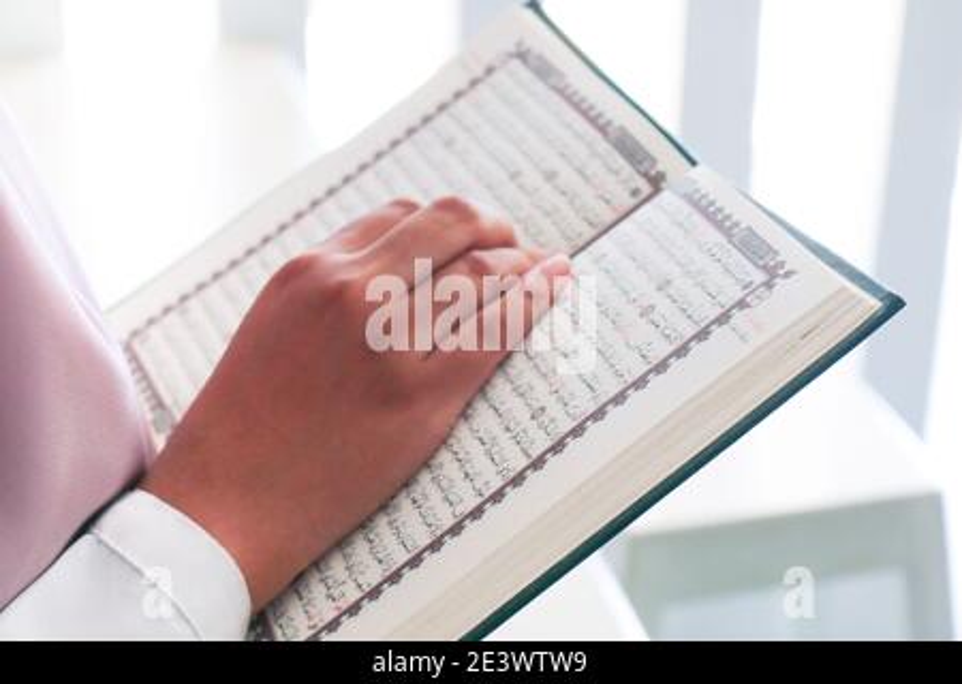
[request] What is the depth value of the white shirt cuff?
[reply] Maybe 88.6 cm.
